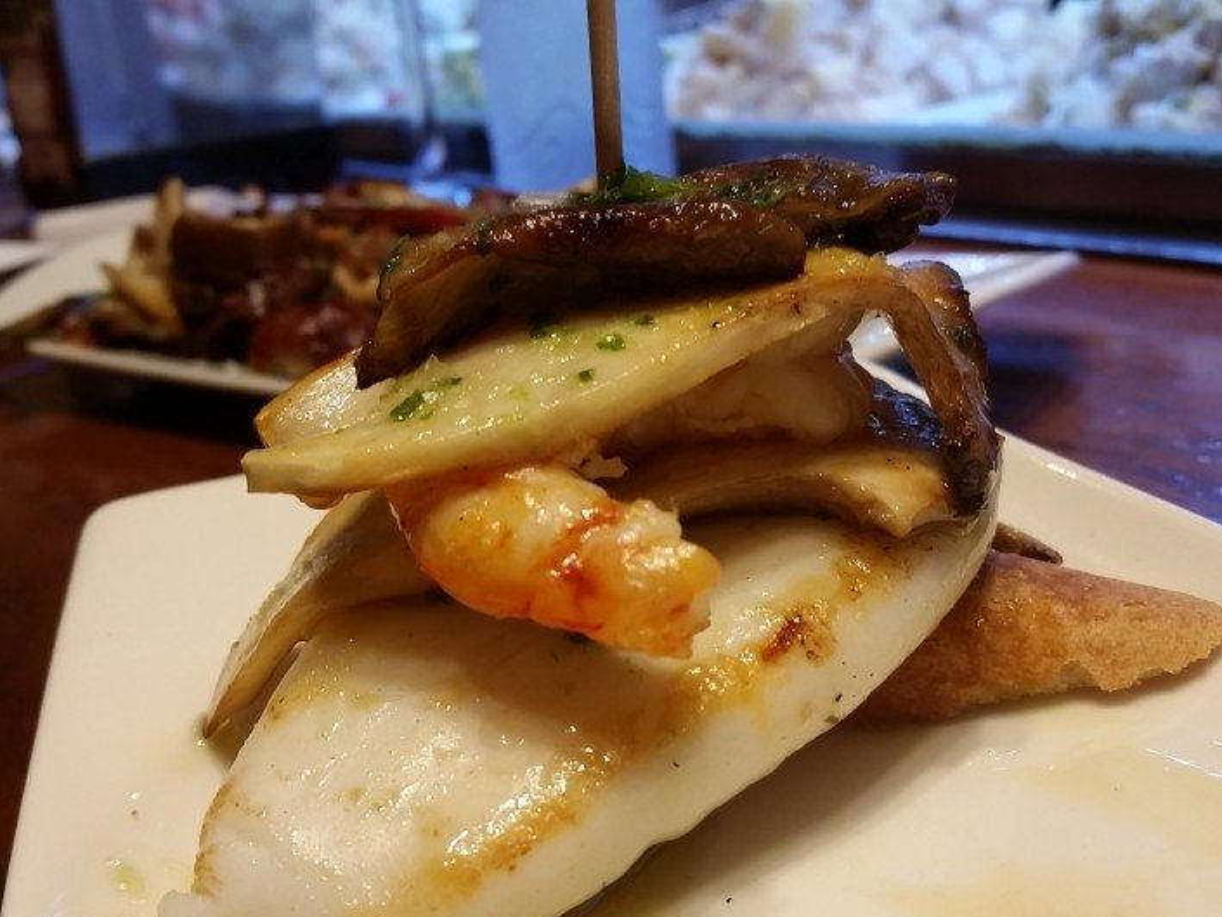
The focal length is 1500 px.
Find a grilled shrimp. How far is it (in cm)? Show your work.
Pixel: (560, 553)
Edge pixels: (387, 496), (706, 602)
Apparent size = sqrt((706 - 387)**2 + (602 - 496)**2) = 336 px
Real size ~ 3.9 cm
Distance = focal length * real size / apparent size = 1500 * 3.9 / 336 = 17.4 cm
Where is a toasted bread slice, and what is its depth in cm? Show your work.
Pixel: (1047, 640)
Edge pixels: (862, 704), (1221, 609)
Apparent size = sqrt((1221 - 862)**2 + (704 - 609)**2) = 371 px
Real size ~ 5.1 cm
Distance = focal length * real size / apparent size = 1500 * 5.1 / 371 = 20.6 cm
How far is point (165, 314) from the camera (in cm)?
36.2
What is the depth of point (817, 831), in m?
0.193
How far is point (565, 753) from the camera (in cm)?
18.1
